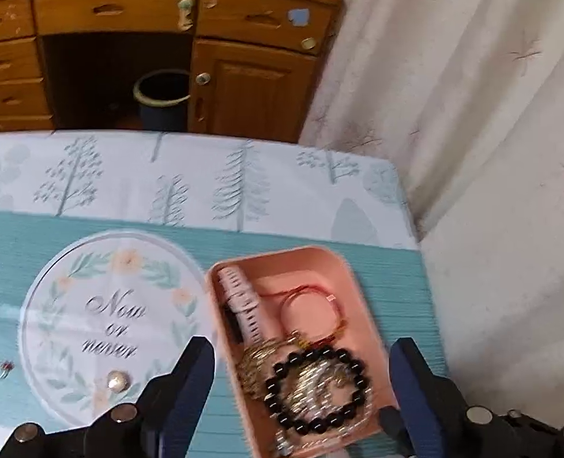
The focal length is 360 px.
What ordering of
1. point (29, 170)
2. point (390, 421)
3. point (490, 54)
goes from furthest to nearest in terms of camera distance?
point (29, 170), point (490, 54), point (390, 421)

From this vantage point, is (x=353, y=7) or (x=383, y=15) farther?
(x=353, y=7)

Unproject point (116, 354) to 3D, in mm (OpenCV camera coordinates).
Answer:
(-149, 109, 278)

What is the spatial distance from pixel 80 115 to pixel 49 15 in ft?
1.744

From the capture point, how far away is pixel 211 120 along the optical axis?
1.055 meters

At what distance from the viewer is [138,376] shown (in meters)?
0.272

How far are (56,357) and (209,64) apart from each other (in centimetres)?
84.7

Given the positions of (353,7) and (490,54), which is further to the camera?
(353,7)

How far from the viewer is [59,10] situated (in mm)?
693

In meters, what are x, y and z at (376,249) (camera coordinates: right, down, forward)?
(0.109, 0.023, 0.401)

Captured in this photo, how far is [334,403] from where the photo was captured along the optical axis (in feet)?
0.930

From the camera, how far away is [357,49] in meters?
0.565

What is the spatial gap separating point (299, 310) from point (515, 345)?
210 millimetres

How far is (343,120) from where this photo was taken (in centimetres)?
66.1

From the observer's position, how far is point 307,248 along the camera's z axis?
0.327 metres

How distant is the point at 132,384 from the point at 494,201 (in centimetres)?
36.4

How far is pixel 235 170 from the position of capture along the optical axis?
0.424 m

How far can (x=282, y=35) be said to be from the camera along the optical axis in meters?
0.822

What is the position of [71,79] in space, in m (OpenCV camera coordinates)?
(-0.750, -0.546, 1.027)

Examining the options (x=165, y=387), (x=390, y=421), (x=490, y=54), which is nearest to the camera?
(x=165, y=387)

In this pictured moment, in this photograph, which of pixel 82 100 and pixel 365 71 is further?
pixel 82 100

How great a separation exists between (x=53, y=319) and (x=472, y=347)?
1.360 ft

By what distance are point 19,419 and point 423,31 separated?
69.8cm
